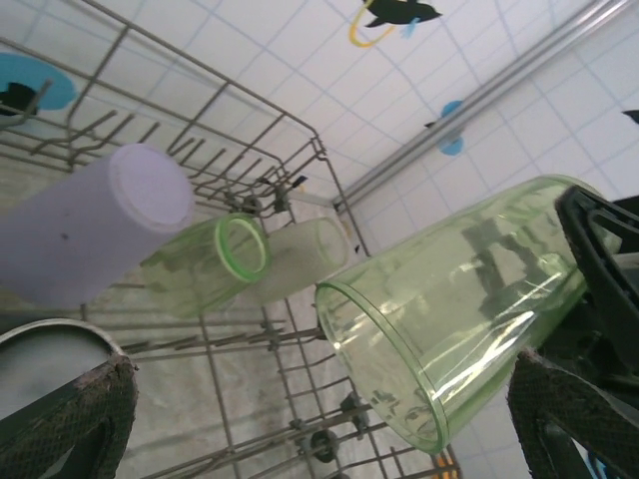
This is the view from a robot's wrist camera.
the translucent green tumbler at (439, 329) camera distance:
14.6 centimeters
left or right the translucent green tumbler at (439, 329):
Right
